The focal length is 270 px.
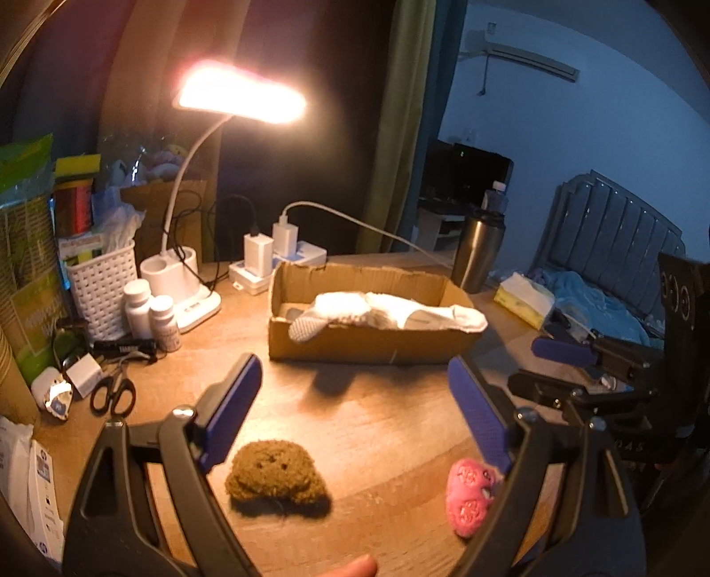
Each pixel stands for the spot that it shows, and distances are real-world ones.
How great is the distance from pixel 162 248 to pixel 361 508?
37.6cm

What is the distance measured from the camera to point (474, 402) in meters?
0.086

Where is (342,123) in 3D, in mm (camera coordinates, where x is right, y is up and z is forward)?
(-33, 567, 824)

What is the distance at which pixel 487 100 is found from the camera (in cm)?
158.7

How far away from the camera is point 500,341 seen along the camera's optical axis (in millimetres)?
397

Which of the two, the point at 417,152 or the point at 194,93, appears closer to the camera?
the point at 194,93

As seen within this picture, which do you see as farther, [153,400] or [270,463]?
[153,400]

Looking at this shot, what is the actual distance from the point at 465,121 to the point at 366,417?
2261 millimetres

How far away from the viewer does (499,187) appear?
0.560 meters

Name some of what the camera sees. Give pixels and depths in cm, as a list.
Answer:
- cardboard box (368,344): 29.1 cm

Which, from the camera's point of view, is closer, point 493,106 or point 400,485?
point 400,485

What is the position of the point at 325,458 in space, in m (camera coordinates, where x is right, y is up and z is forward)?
(-0.023, -0.151, 0.204)

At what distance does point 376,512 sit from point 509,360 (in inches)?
11.90

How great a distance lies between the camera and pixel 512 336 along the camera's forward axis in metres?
0.414

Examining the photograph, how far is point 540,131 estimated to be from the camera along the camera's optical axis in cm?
145.0

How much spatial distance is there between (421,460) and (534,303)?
379 mm

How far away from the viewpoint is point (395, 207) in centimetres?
108.9

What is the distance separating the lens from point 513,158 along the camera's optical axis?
165.4cm
